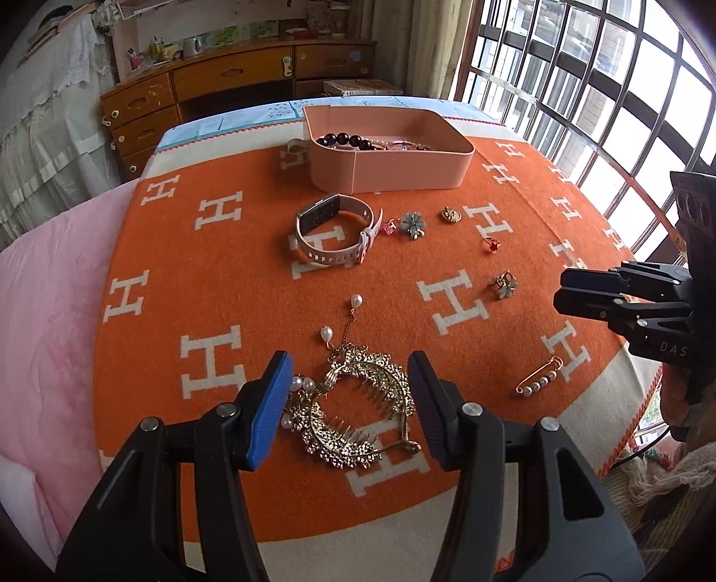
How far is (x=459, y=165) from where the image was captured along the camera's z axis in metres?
0.253

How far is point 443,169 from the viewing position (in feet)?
0.828

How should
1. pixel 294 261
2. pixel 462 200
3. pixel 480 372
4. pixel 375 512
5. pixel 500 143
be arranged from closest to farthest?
pixel 375 512
pixel 480 372
pixel 294 261
pixel 462 200
pixel 500 143

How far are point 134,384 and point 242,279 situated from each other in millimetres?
117

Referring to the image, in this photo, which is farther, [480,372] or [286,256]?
[286,256]

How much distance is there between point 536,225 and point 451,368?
210mm

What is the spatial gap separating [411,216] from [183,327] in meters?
0.198

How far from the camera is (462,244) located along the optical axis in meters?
0.229

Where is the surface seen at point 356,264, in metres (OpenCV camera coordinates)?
(0.004, -0.012, 0.208)

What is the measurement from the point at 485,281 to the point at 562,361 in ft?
0.312

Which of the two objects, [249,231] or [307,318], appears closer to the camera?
[307,318]

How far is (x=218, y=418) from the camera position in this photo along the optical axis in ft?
0.228

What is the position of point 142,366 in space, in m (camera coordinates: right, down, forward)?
(-0.148, 0.061, 0.146)

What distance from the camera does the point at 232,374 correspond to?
0.153 meters

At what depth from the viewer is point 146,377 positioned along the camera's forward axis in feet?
0.467

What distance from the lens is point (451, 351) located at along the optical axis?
0.563 feet

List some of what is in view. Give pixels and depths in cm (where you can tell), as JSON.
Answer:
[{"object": "gold jewelled hair comb", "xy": [354, 417], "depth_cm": 14.5}, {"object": "red-stoned ring", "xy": [491, 244]}, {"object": "pale flower brooch", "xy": [413, 225], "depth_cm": 22.2}, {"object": "round gold brooch", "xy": [450, 215], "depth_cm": 24.2}, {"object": "white-strapped smart band", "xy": [336, 233]}, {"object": "orange blanket", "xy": [233, 314], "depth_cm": 17.7}]

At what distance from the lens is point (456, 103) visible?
0.504 meters
